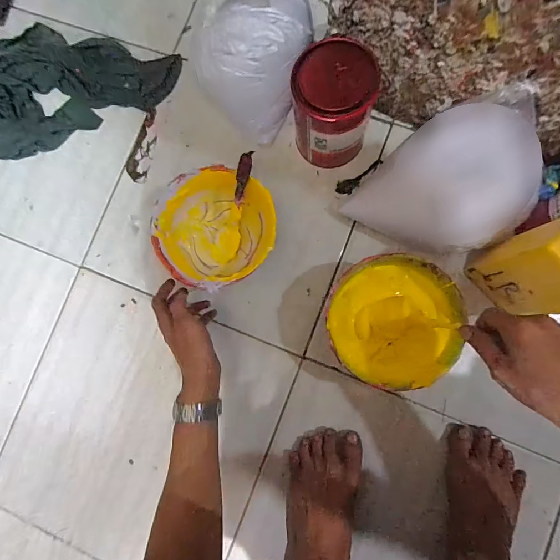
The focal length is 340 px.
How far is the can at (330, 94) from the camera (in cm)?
48.2
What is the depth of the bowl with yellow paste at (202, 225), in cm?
51.1
